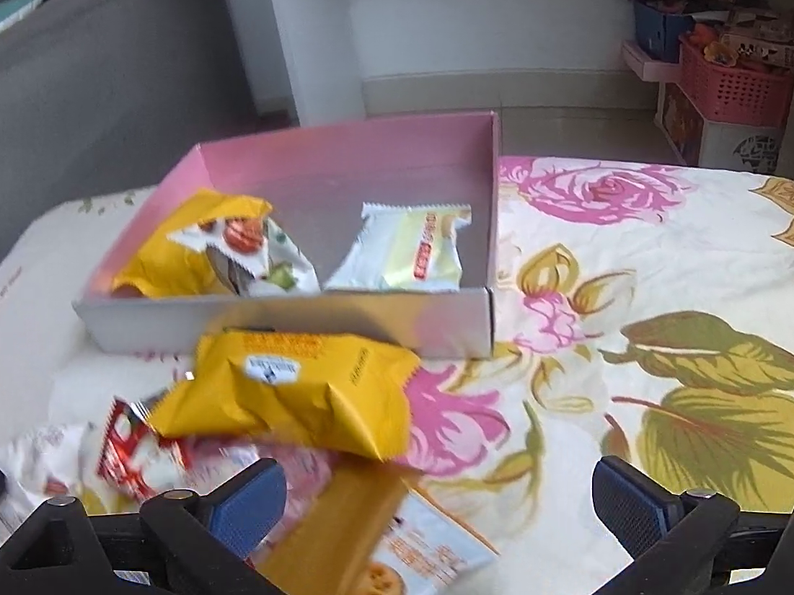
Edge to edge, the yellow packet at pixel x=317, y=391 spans 49 mm.
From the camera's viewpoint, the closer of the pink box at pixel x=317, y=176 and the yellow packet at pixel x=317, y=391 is the yellow packet.
